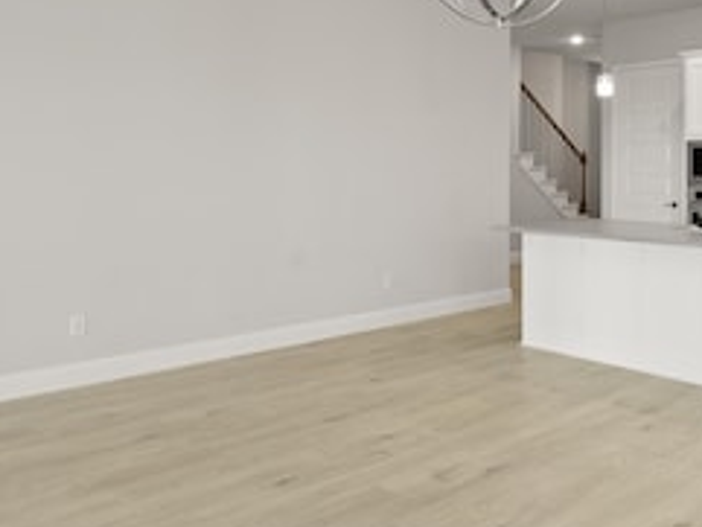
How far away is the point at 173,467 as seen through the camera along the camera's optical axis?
3.96 meters

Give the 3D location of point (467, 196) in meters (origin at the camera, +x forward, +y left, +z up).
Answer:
(7.36, -1.16, 0.66)

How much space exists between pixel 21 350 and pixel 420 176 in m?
3.39

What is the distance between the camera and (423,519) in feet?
10.5

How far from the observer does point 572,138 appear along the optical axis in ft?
39.1

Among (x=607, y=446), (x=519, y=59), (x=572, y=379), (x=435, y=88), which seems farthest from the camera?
(x=519, y=59)

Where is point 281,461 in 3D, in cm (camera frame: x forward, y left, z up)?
(392, 28, -91)

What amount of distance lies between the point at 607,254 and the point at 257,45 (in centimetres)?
304

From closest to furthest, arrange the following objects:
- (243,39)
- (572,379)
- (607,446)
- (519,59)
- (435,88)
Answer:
(607,446), (572,379), (243,39), (435,88), (519,59)

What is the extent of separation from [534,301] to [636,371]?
3.19 ft

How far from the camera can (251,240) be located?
19.9 feet

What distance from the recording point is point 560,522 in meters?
3.06

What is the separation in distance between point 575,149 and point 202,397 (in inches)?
326

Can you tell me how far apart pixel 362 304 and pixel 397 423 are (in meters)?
2.46

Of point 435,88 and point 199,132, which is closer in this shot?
point 199,132

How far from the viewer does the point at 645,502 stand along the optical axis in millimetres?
3169

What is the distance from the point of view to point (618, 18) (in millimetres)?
8414

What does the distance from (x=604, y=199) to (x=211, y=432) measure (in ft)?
18.7

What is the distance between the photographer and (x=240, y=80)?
19.2 feet

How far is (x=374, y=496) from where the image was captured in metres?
3.45

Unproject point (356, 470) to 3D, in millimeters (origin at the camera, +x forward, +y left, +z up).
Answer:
(3742, -69, -922)

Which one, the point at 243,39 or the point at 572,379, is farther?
the point at 243,39
